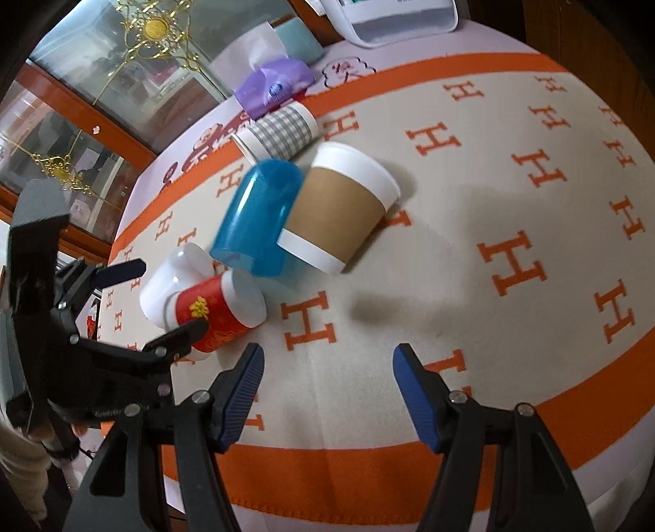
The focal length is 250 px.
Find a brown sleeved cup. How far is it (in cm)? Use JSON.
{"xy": [348, 191], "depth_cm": 16.0}
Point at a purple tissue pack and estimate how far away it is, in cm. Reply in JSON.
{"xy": [283, 78], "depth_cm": 31.4}
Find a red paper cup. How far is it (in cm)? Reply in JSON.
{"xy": [230, 300], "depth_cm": 18.2}
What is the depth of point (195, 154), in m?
0.436
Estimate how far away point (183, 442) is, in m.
0.053
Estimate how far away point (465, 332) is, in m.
0.155
